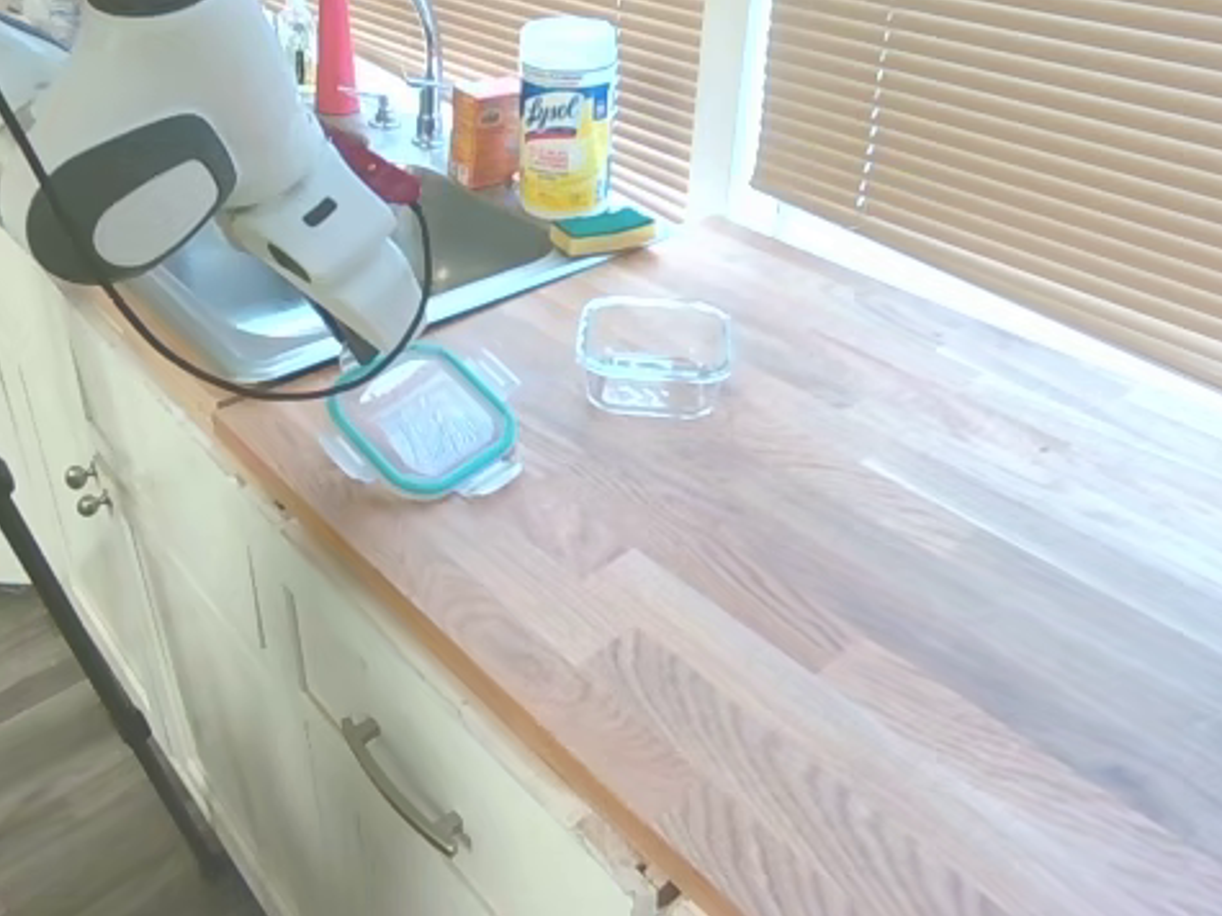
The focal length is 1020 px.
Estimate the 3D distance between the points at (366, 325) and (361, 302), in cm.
1.7
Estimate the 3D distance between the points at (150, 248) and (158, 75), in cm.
8.8
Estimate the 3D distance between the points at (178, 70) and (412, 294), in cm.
19.8
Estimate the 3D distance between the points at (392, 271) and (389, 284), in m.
0.008
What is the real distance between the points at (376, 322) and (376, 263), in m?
0.04
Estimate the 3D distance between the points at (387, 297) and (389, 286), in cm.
0.7
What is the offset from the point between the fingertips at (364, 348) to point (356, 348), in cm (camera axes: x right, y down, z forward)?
-0.2, 0.0, -2.4
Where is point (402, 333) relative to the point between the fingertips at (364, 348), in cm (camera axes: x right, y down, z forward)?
4.8, -1.1, -14.5
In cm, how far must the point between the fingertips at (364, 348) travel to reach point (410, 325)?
15.4
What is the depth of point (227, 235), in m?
0.63
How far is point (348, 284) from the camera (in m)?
0.61
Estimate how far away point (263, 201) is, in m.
0.59
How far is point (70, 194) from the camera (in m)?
0.49
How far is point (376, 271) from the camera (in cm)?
62.1
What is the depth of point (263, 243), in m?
0.61
